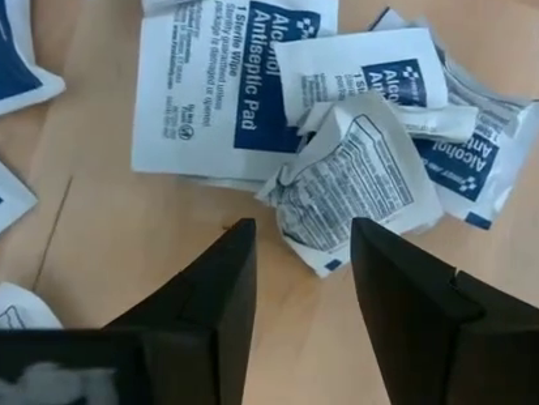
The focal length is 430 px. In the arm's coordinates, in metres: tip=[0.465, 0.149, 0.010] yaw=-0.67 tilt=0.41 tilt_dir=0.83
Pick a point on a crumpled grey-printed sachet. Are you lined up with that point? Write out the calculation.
Crumpled grey-printed sachet: pixel (360, 184)
Going straight down, the gripper lands at: (311, 241)
Error right in the picture ~ 0.012 m
Error up in the picture ~ 0.014 m
Picture right, in the arm's axes = (cos(yaw), sin(yaw)) = (cos(-0.67), sin(-0.67)) = (0.784, -0.621)
Picture up, in the arm's axes = (-sin(yaw), cos(yaw)) = (0.621, 0.784)
Move = error right * picture right + error up * picture up = 0.012 * (0.784, -0.621) + 0.014 * (0.621, 0.784) = (0.018, 0.004) m
Goal = tip + move = (0.465, 0.149) + (0.018, 0.004) = (0.483, 0.153) m
Distance to move = sqrt(0.018**2 + 0.004**2) = 0.018 m
Lined up (within 0.02 m)? 0.018 < 0.02, so yes
